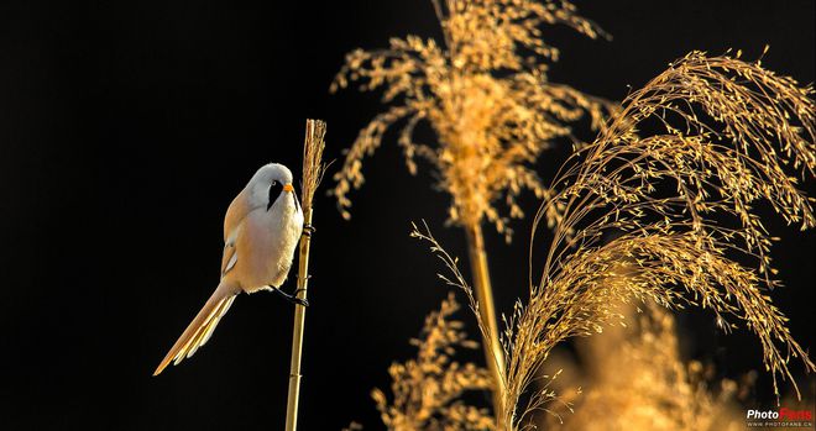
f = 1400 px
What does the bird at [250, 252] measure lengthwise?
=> 6.2 in
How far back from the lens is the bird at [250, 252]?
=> 35.9 in
